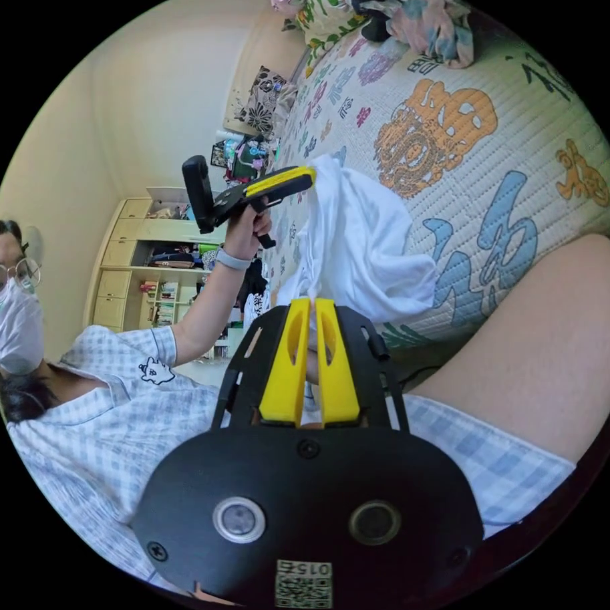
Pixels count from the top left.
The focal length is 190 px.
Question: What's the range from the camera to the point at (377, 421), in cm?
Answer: Approximately 5.5 centimetres

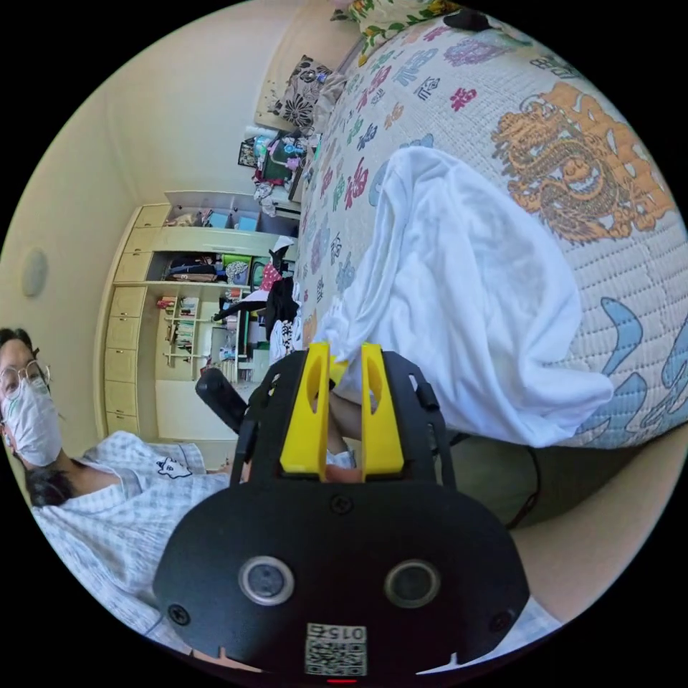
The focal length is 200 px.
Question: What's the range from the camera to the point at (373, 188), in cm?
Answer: Approximately 27.7 centimetres

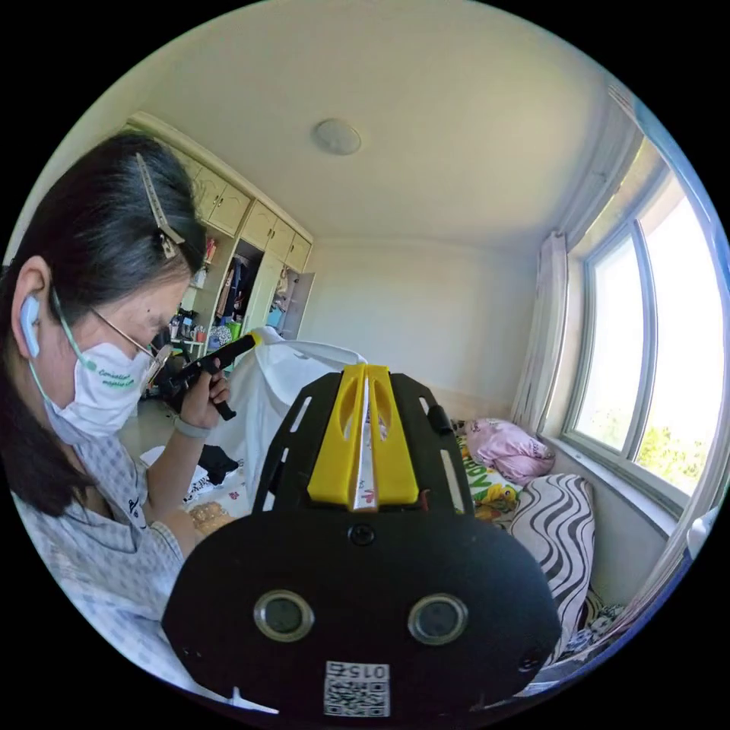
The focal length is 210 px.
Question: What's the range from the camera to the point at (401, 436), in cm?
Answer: Approximately 7.8 centimetres

